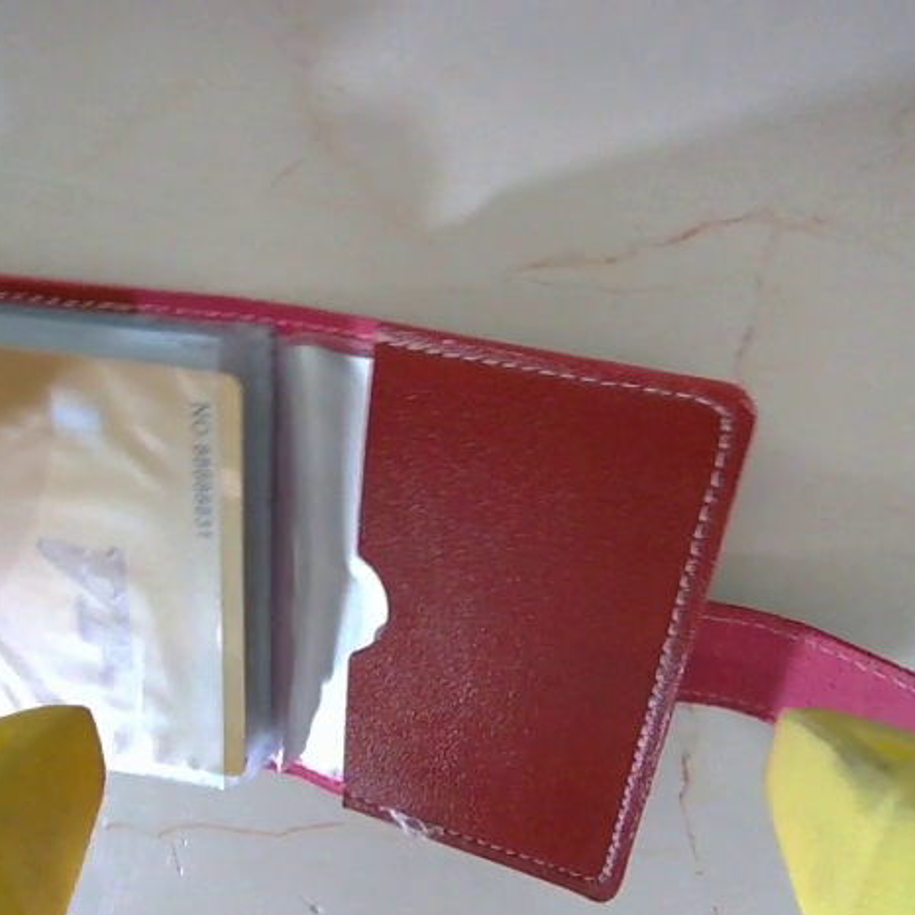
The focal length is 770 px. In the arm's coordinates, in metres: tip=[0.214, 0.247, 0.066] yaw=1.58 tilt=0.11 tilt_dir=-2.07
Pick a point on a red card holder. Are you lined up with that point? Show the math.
Red card holder: pixel (548, 491)
Spot straight below the gripper: (458, 570)
Error right in the picture ≈ 0.014 m
Error up in the picture ≈ 0.017 m
Picture right, in the arm's axes = (cos(yaw), sin(yaw)) = (cos(1.58), sin(1.58)) = (-0.009, 1.000)
Picture up, in the arm's axes = (-sin(yaw), cos(yaw)) = (-1.000, -0.009)
Move = error right · picture right + error up · picture up = 0.014 · (-0.009, 1.000) + 0.017 · (-1.000, -0.009) = (-0.017, 0.014) m
New position = tip + move = (0.214, 0.247) + (-0.017, 0.014) = (0.197, 0.261) m
Length of the move = √((-0.017)² + 0.014²) = 0.022 m
Lined up (within 0.02 m)? 0.022 ≥ 0.02, so no
